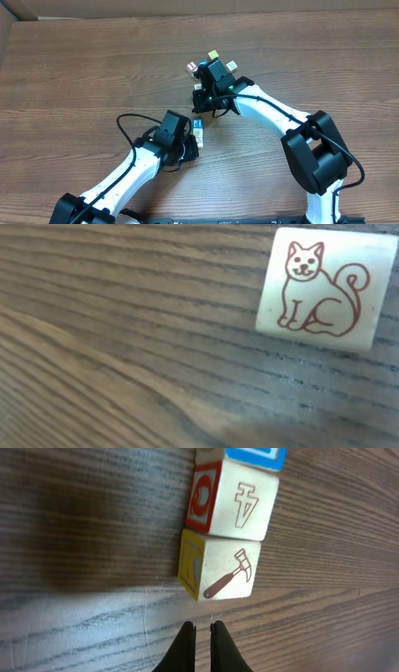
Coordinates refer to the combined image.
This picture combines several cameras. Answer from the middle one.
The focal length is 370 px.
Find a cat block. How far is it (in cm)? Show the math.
Position in the image: (328, 287)
Opposite edges: (266, 270), (385, 296)
Apparent size = sqrt((385 - 266)^2 + (296 - 270)^2) = 122 px
Actual size ≈ 3.0 cm
Distance = focal length * actual size / apparent size = 370 * 3.0 / 122 = 9.1 cm
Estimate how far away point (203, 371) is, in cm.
14.5
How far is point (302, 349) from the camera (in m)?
0.128
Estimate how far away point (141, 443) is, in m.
0.159
